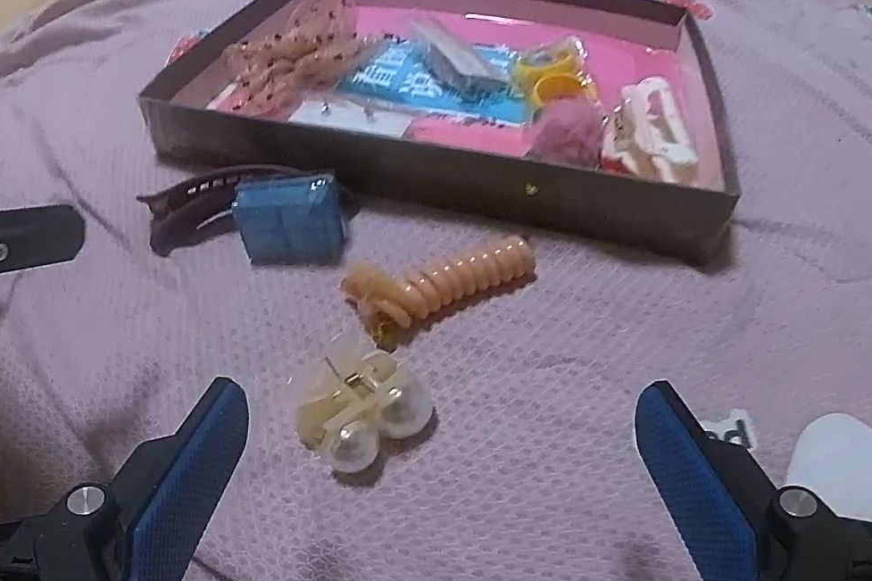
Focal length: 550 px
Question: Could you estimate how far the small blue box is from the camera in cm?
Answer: 22 cm.

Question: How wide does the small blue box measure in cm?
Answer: 5 cm.

